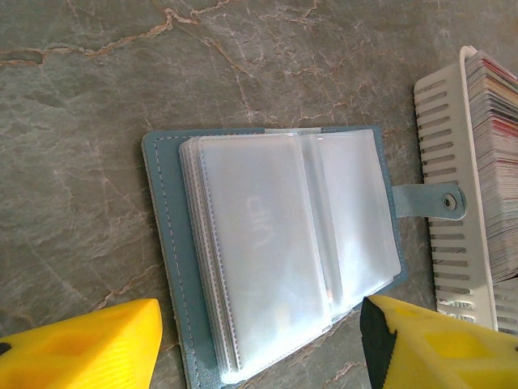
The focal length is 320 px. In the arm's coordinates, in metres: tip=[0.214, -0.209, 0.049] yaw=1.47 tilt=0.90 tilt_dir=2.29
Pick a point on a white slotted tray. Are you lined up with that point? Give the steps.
White slotted tray: at (466, 296)
Where the gripper would land if lowered straight down: (205, 300)
Gap right in the picture: about 0.198 m
Gap up in the picture: about -0.017 m
Picture right, in the arm's axes = (cos(yaw), sin(yaw)) = (cos(1.47), sin(1.47)) = (0.101, 0.995)
Picture up, in the arm's axes = (-sin(yaw), cos(yaw)) = (-0.995, 0.101)
Move = gap right * picture right + gap up * picture up = 0.198 * (0.101, 0.995) + (-0.017) * (-0.995, 0.101) = (0.037, 0.195) m
Goal = tip + move = (0.214, -0.209) + (0.037, 0.195) = (0.251, -0.014) m
Distance to move = sqrt(0.037^2 + 0.195^2) = 0.198 m
Lined up (within 0.02 m)? 0.198 >= 0.02, so no
